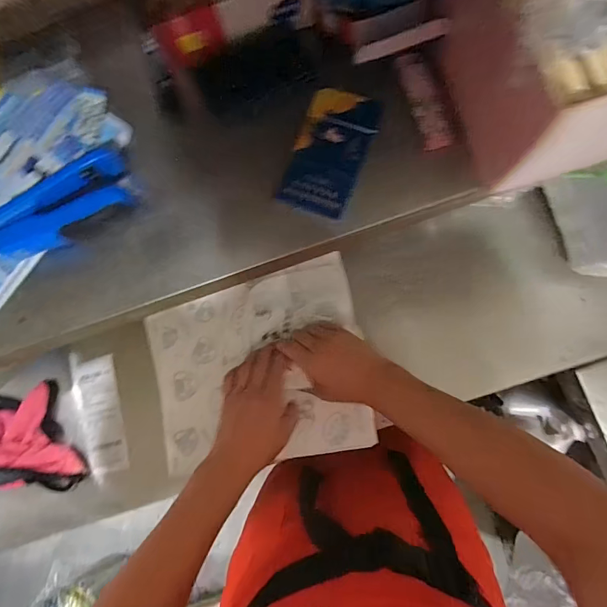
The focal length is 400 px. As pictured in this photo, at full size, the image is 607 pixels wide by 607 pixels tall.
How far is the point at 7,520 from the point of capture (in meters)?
0.584

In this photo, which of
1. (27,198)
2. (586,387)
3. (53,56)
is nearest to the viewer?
(27,198)

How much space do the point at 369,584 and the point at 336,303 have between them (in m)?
0.318

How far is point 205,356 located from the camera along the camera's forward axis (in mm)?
570

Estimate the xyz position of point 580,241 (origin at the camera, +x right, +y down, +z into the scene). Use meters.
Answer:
(0.352, -0.078, 0.509)

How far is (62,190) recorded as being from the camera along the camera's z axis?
0.319m

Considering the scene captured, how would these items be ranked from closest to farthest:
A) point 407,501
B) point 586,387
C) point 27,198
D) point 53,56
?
point 27,198 → point 53,56 → point 407,501 → point 586,387

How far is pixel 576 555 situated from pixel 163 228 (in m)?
0.390

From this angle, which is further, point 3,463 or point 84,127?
point 3,463

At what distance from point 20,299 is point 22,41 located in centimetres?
21.8

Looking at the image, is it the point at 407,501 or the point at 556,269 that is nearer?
the point at 407,501

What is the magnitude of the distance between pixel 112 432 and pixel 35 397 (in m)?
0.131

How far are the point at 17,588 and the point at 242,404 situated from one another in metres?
1.434

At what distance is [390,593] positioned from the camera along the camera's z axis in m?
0.324

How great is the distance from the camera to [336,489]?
534mm

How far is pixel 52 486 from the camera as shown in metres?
0.582

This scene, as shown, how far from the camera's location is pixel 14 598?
1.280 metres

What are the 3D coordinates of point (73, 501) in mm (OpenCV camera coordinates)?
(-339, 292, 588)

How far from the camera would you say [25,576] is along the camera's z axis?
4.302 ft

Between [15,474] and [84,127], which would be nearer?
[84,127]

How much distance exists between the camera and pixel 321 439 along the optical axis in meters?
0.526

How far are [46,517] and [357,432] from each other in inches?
18.66

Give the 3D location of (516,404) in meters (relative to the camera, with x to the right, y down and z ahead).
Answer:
(0.363, 0.172, 0.681)
